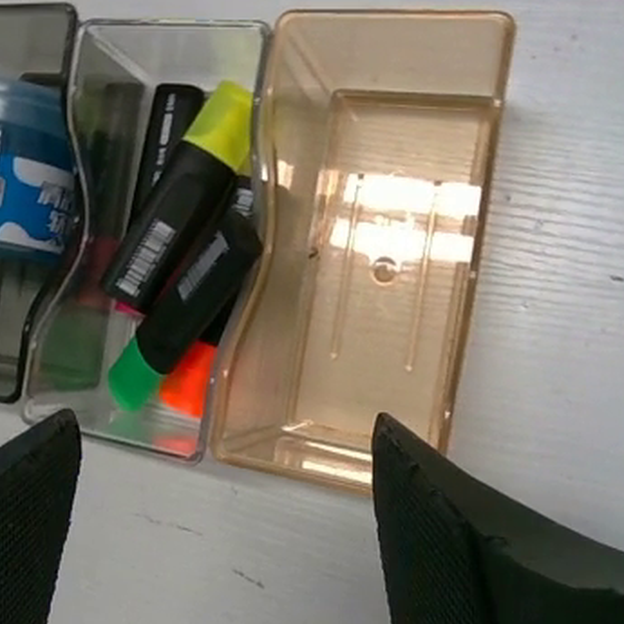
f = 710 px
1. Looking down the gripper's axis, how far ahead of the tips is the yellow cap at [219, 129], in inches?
7.1
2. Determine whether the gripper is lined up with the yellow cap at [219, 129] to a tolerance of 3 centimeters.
No.
